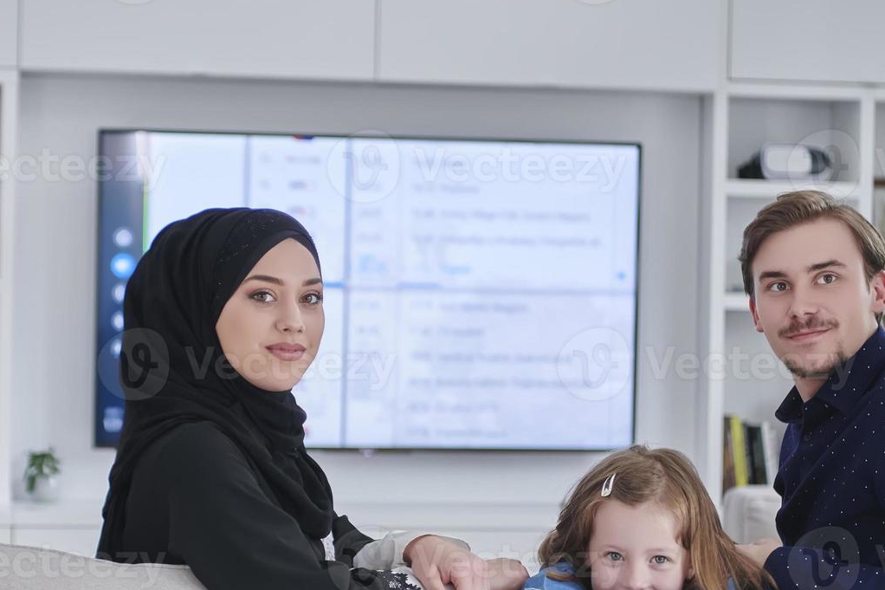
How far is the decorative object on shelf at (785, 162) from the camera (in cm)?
403.9
